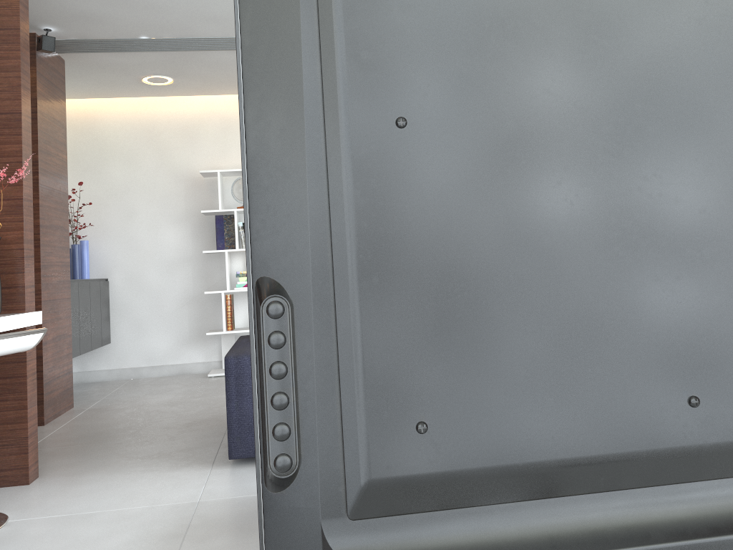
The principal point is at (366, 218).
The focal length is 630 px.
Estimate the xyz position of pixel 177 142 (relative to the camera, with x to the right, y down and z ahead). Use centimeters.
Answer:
(-177, -71, 593)

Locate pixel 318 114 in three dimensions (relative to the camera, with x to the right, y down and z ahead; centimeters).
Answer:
(-3, -7, 45)

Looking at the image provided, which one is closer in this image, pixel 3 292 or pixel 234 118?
pixel 3 292

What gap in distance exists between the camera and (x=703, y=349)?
1.52 ft

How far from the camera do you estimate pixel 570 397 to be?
0.45 metres

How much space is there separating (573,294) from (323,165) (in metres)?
0.20

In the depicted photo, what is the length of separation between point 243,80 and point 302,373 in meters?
0.22

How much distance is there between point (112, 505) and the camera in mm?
2476

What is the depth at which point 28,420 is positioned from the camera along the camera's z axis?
284 cm

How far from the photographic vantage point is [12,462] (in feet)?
9.21

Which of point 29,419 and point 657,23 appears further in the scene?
point 29,419

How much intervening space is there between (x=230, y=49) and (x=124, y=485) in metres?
3.13

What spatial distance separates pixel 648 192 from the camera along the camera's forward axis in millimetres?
470

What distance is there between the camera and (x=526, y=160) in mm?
461

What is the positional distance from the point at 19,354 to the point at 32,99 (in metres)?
2.01

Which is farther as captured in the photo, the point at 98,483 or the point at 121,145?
the point at 121,145

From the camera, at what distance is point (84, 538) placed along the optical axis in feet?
7.15

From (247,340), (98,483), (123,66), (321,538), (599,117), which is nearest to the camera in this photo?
(321,538)

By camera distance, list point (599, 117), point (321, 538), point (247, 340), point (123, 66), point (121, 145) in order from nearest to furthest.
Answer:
point (321, 538) < point (599, 117) < point (247, 340) < point (123, 66) < point (121, 145)

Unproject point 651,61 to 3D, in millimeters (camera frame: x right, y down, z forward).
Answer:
(216, -119, 479)

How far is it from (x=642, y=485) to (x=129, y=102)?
610cm

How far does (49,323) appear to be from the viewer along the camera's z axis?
164 inches

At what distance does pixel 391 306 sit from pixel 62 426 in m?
4.17
